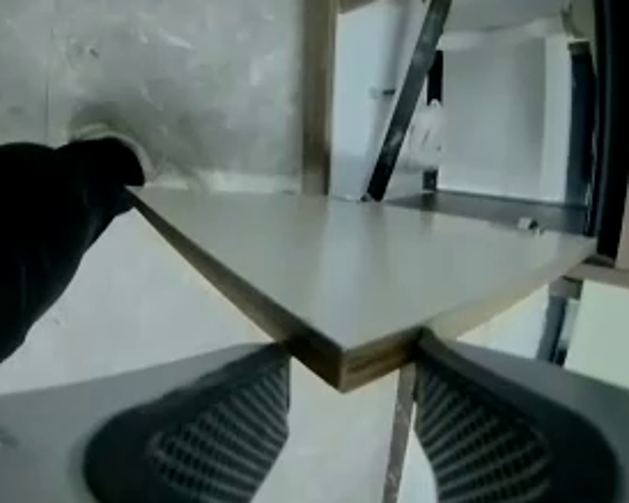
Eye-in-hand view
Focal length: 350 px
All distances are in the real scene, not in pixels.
distance from the point at (338,72) to the point at (616,115) is roughly 507 mm
Between the point at (409,106) and the point at (168,320), the more distant from the lens is the point at (168,320).
In this image, the depth of the point at (616,115) is roughly 271 mm.
The distance separating the point at (143,99) and the point at (409,106) is roughly 543 mm.
